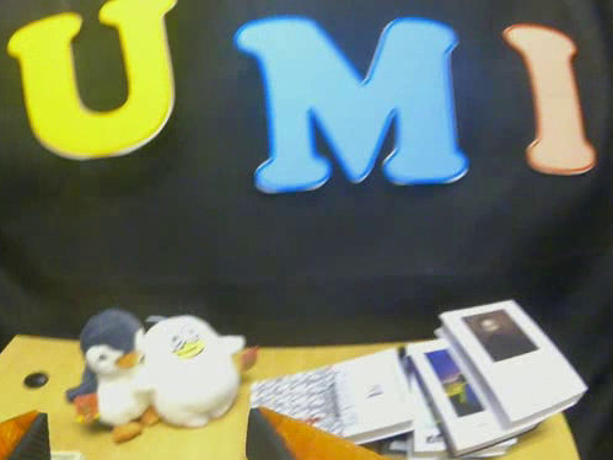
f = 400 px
Now find how far the spot at (393, 360) is from the spot at (124, 244).
A) 1.13 metres B) 0.52 metres
B
So which is further, the spot at (124, 244) or the spot at (204, 86)?
A) the spot at (204, 86) B) the spot at (124, 244)
B
I need the actual distance from the spot at (425, 332) to the spot at (30, 134), not the on-screen one.
A) 0.84 metres B) 0.38 metres C) 0.57 metres
A
the depth at the spot at (393, 360)?
A) 0.60 metres B) 1.40 metres C) 0.39 metres D) 0.92 metres
A
How far back from the lens is the spot at (334, 283)?
A) 0.36 metres B) 0.69 metres C) 0.19 metres
B
Is the spot at (248, 178) in excess of 1 metre from the lens?
A) Yes B) No
B
The spot at (30, 134): more than 0.3 metres from the lens or not?
A) No B) Yes
B
How far back from the lens is the spot at (425, 332)?
A) 0.35 metres B) 0.72 metres
B
